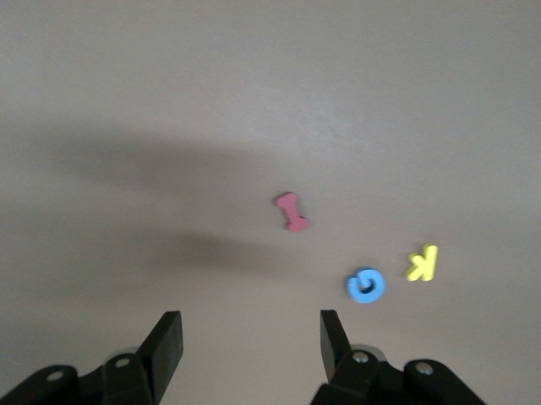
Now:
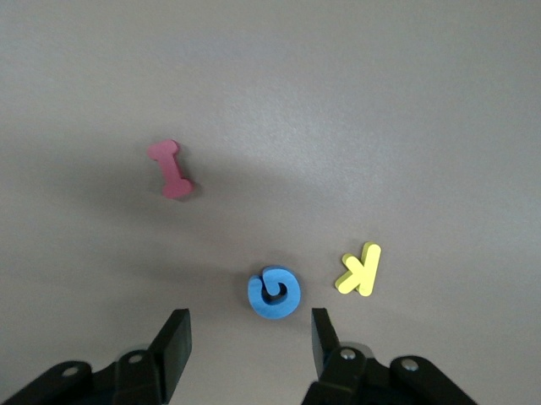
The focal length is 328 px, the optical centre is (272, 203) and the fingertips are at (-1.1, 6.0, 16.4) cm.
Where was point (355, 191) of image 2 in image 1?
[414, 208]
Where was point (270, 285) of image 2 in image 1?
[362, 280]
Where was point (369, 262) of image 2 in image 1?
[430, 257]
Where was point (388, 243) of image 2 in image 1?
[441, 242]
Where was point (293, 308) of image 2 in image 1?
[380, 294]
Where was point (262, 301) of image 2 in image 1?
[358, 292]
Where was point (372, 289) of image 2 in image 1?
[433, 276]
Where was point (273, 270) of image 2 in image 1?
[364, 270]
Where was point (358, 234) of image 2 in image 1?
[419, 238]
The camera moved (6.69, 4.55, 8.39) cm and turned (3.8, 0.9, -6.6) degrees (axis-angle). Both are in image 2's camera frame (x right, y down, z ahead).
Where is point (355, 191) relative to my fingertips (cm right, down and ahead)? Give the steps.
Match in image 1: (414, 208)
Lens distortion: small
Corrected for the turn = (414, 208) rotated by (-3.8, -0.9, 6.6) degrees = (406, 246)
Parallax in y = 246 - 191 = 55 px
Pixels from centre = 246 - 203 = 43 px
Depth = (focal length × move down - pixels from centre × move ahead) / parallax = (328 × 4.55 - 43 × 8.39) / 55 = (1492.4 - 360.77) / 55 = 1131.63 / 55 = 20.6 cm
Right of the camera = (x - centre x) × depth / focal length = (355 - 272) × 20.6 / 328 = 5.2 cm
Down from the camera = (y - centre y) × depth / focal length = (191 - 203) × 20.6 / 328 = -0.8 cm
Offset = (right, down, depth) - fingertips = (5.2, -0.8, 20.6) - (-1.1, 6.0, 16.4) = (6.3, -6.8, 4.2) cm
Is that point where the fingertips would close? no
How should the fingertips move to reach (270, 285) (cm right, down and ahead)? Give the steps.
Match in image 1: (362, 280)
Lens distortion: small
Corrected for the turn = (362, 280) rotated by (-3.8, -0.9, 6.6) degrees = (347, 313)
Parallax in x = 347 - 270 = 77 px
Pixels from centre = 347 - 272 = 75 px
Depth = (focal length × move right - pixels from centre × move ahead) / parallax = (328 × 6.69 - 75 × 8.39) / 77 = (2194.32 - 629.25) / 77 = 1565.07 / 77 = 20.3 cm
Right of the camera = (x - centre x) × depth / focal length = (270 - 272) × 20.3 / 328 = -0.1 cm
Down from the camera = (y - centre y) × depth / focal length = (285 - 203) × 20.3 / 328 = 5.1 cm
Offset = (right, down, depth) - fingertips = (-0.1, 5.1, 20.3) - (-1.1, 6.0, 16.4) = (1.0, -0.9, 3.9) cm
Is that point where the fingertips would close? no
